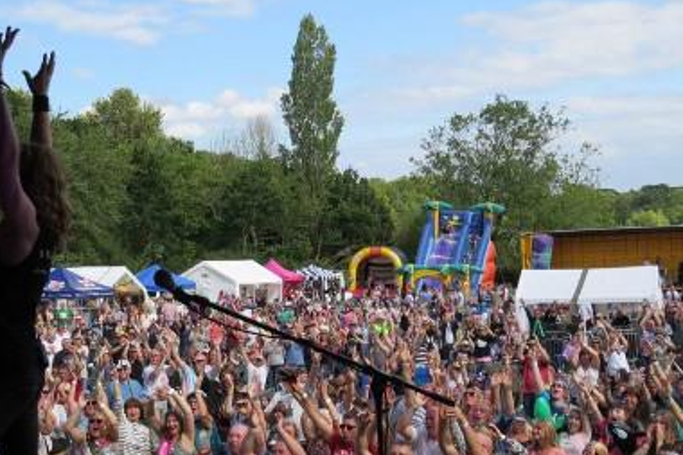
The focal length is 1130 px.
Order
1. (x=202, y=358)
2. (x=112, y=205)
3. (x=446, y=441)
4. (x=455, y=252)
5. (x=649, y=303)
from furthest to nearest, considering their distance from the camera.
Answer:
(x=112, y=205)
(x=455, y=252)
(x=649, y=303)
(x=202, y=358)
(x=446, y=441)

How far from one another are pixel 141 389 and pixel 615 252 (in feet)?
89.4

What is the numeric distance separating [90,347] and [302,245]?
39549mm

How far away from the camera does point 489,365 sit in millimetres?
15297

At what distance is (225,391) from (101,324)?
517 inches

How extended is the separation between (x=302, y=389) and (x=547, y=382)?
171 inches

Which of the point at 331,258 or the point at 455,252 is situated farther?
the point at 331,258

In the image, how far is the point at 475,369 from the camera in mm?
15566

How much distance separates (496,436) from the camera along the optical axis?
850cm

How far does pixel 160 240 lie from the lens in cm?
5576

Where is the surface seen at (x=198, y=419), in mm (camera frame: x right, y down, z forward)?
(-1194, 1607, 9412)

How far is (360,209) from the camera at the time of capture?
6178cm

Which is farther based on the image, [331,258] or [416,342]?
[331,258]

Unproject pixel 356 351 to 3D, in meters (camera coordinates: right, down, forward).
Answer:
(0.22, 1.81, 16.51)

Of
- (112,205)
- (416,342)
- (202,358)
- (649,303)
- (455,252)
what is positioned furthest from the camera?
(112,205)

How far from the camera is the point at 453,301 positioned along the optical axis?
2919 cm

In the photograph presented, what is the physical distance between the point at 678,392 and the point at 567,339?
1012 cm

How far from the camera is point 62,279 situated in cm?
2625

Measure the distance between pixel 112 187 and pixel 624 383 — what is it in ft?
144

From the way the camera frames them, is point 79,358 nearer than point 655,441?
No

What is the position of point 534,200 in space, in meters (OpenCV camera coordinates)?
(9.30, -1.30, 54.80)

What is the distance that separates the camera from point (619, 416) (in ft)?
29.4

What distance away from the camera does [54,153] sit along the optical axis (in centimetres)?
266
